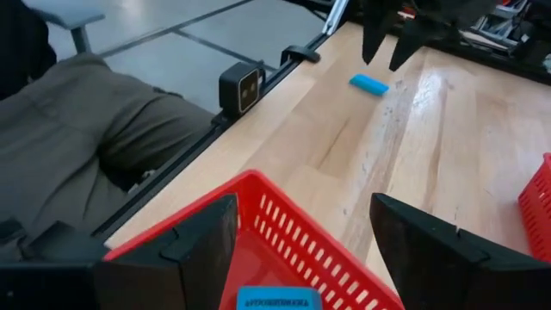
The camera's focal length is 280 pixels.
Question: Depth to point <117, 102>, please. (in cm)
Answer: 61.3

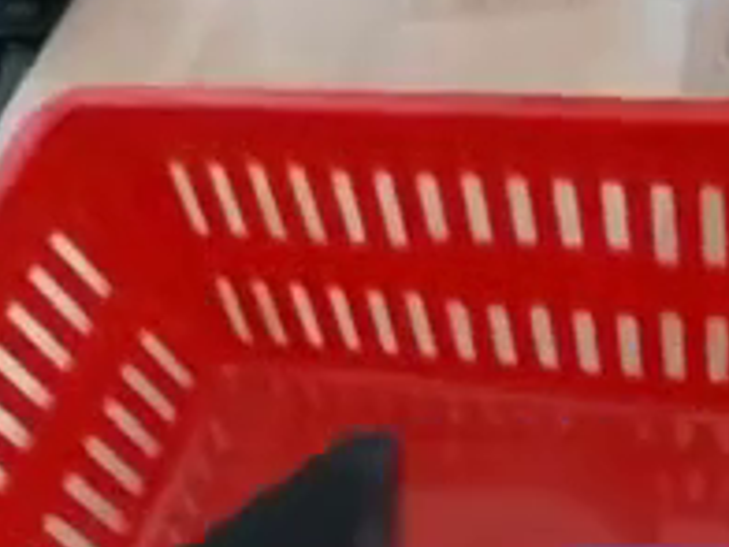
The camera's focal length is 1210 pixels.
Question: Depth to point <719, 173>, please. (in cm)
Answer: 15.9

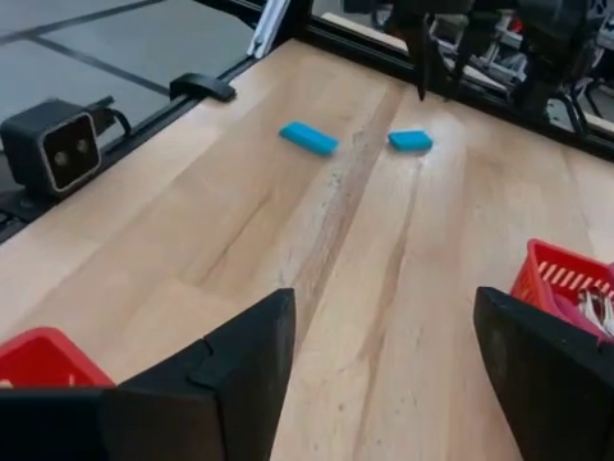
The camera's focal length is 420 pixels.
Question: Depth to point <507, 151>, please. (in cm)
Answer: 49.7

